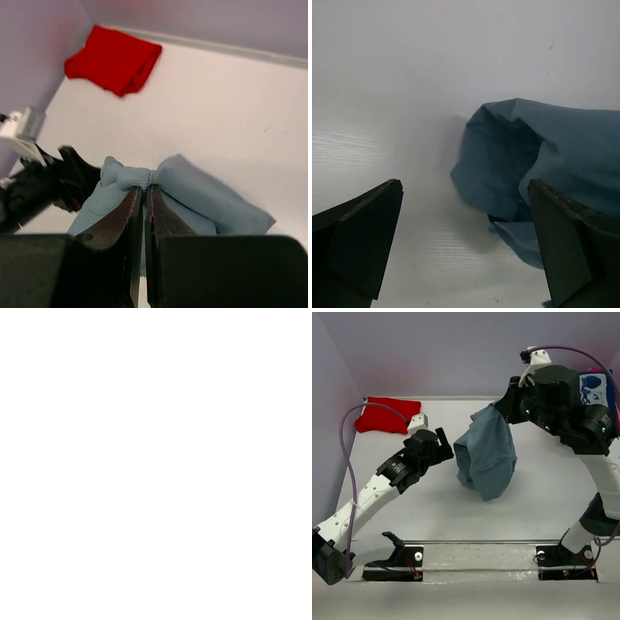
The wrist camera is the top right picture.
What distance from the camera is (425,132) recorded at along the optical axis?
0.36m

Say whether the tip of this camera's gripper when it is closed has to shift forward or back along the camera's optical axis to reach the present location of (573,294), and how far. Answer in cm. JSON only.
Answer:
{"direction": "back", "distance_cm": 6.4}

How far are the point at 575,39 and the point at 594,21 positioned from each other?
0.07m

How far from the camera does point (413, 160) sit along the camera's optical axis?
13.95 inches

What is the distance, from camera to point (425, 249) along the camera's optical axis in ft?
1.14

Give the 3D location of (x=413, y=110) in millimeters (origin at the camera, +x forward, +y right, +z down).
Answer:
(360, -75, -62)

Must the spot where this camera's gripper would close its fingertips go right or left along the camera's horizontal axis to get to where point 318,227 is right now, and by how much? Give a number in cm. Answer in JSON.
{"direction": "left", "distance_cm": 4.6}

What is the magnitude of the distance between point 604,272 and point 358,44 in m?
0.38

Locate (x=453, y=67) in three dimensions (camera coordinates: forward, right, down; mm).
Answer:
(387, -18, -132)

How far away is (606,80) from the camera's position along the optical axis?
0.49 meters

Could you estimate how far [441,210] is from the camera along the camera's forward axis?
1.185ft

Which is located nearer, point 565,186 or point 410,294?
point 565,186

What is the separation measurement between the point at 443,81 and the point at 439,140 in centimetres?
8.9

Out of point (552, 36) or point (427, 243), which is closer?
point (427, 243)

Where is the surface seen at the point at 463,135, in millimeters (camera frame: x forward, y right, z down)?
(382, -4, -28)

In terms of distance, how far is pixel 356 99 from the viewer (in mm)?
337

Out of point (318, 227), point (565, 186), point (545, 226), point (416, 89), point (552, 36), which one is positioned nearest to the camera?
point (318, 227)

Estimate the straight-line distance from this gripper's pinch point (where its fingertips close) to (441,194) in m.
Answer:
0.22

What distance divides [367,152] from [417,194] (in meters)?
0.09

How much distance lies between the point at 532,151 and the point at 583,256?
0.32 m

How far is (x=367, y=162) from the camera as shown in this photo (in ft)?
1.10

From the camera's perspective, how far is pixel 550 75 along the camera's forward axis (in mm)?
446

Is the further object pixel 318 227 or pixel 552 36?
pixel 552 36

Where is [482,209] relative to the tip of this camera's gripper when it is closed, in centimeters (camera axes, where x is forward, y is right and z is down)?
(22.5, 2.5, 6.5)

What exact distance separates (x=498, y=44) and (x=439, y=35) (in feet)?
0.33

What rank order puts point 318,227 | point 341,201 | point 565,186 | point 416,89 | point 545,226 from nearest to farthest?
point 318,227 → point 545,226 → point 565,186 → point 341,201 → point 416,89

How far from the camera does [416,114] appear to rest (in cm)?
36.1
